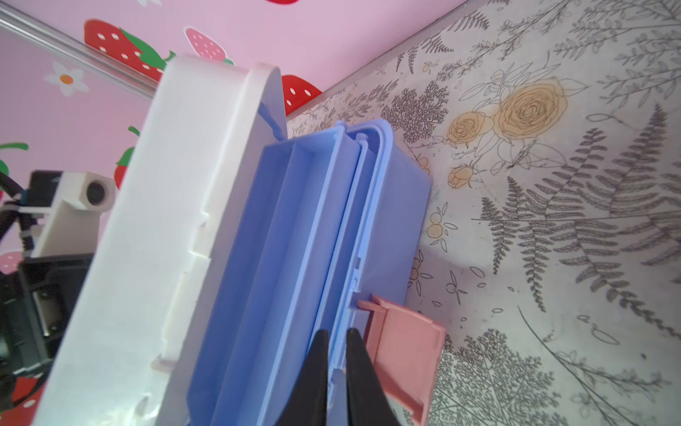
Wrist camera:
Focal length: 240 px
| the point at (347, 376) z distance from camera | 71 mm |
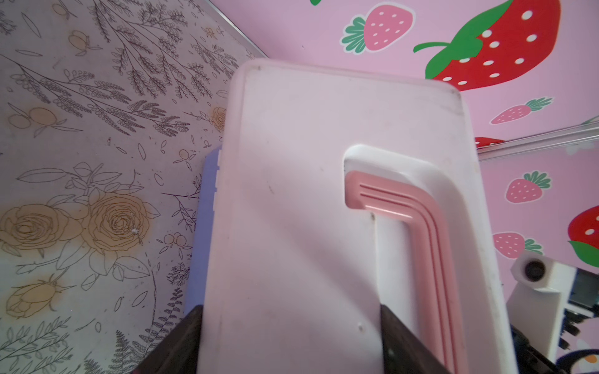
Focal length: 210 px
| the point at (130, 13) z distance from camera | 185 mm |
